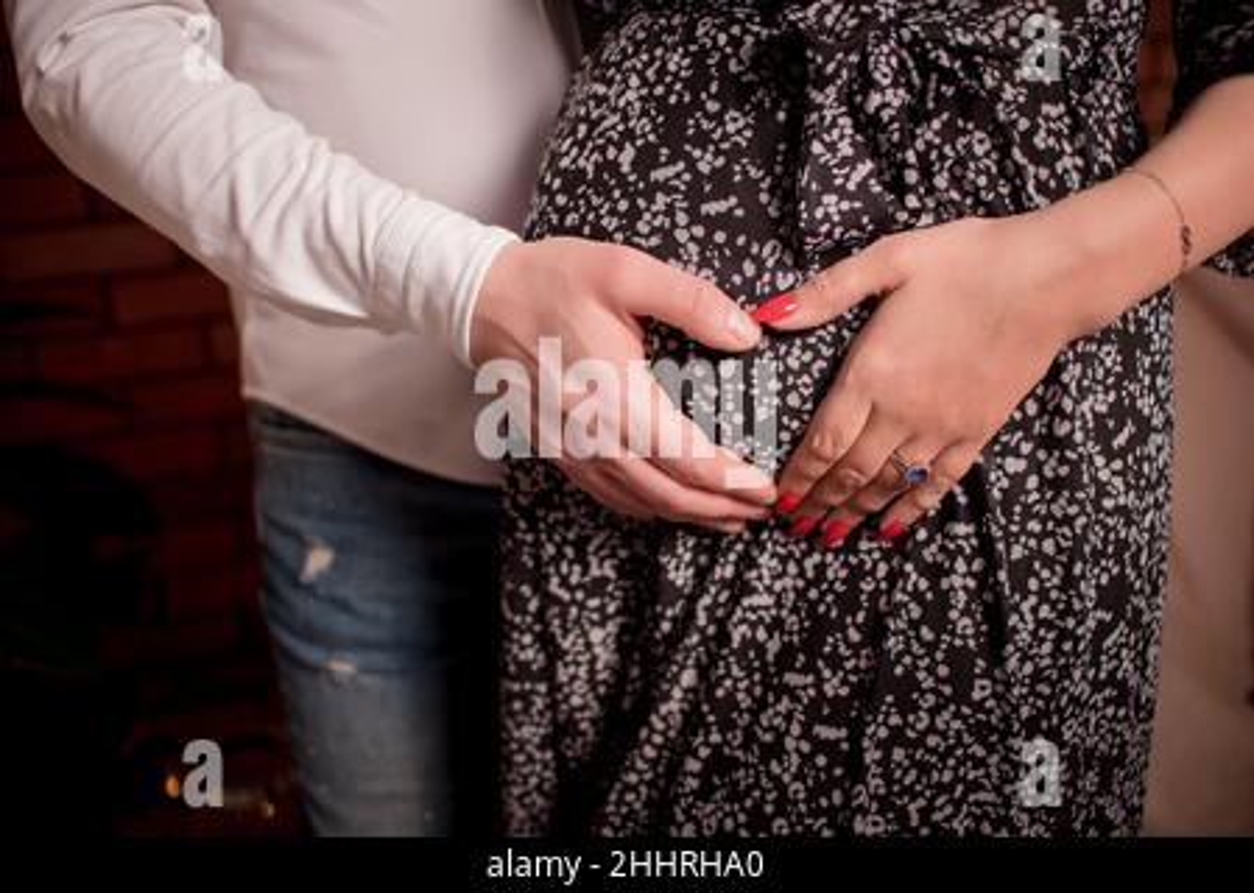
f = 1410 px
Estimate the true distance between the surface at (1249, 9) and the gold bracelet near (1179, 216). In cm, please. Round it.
about 13 centimeters
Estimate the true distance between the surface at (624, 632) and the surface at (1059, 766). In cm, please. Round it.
about 27 centimeters
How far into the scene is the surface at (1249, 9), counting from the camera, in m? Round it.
about 0.78 meters
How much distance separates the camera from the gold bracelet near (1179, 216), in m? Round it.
about 0.76 meters
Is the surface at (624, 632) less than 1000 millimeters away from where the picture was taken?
yes
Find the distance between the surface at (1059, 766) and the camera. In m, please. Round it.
about 0.82 meters
